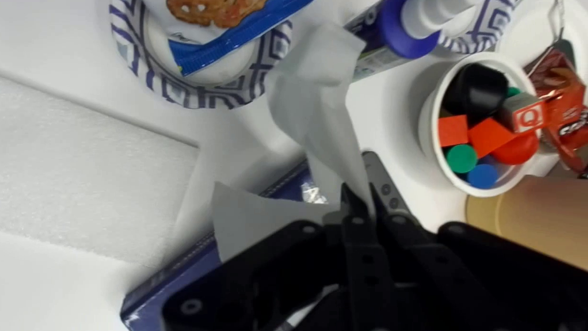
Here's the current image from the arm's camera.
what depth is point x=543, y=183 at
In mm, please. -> Approximately 384 millimeters.
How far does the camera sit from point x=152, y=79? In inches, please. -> Approximately 11.2 inches.
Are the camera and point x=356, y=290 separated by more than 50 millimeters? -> Yes.
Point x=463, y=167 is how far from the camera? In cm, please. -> Approximately 35.7 centimeters.
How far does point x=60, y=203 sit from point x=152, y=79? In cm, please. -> Approximately 12.9 centimeters.
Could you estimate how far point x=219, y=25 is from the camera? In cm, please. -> Approximately 29.0 centimeters.
